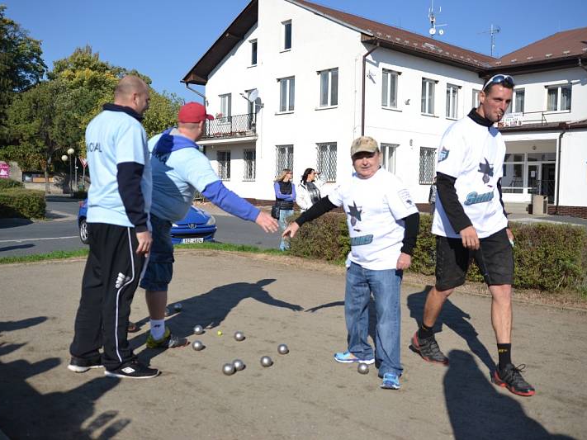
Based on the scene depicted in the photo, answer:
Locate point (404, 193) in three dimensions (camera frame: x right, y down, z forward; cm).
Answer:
(84, -20, 444)

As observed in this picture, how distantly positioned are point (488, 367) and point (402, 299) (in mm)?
2890

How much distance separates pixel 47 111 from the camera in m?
52.4

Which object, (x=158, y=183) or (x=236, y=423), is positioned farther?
(x=158, y=183)

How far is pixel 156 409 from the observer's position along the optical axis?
3888 millimetres

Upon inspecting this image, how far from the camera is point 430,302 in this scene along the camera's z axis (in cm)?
508

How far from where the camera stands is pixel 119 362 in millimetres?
4439

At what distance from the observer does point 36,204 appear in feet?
76.8

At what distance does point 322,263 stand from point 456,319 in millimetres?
3963

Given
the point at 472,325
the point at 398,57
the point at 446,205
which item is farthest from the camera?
the point at 398,57

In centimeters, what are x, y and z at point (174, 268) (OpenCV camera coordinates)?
(-205, 84, 1004)

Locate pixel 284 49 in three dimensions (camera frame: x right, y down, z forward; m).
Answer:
(-0.49, -9.21, 31.58)

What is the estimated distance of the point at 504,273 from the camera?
455 cm

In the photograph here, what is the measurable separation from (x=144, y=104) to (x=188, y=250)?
7.77 metres

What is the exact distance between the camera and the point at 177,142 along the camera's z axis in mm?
4882

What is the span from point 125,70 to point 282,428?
79783 mm

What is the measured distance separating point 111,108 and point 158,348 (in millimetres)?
2280

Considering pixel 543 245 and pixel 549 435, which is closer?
pixel 549 435

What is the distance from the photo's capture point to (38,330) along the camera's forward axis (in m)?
5.87

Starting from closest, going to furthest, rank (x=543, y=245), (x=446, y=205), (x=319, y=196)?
(x=446, y=205) < (x=543, y=245) < (x=319, y=196)

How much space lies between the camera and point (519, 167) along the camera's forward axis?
3632 centimetres

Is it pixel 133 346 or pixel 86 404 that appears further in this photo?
pixel 133 346

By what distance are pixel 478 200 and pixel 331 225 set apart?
19.9 feet
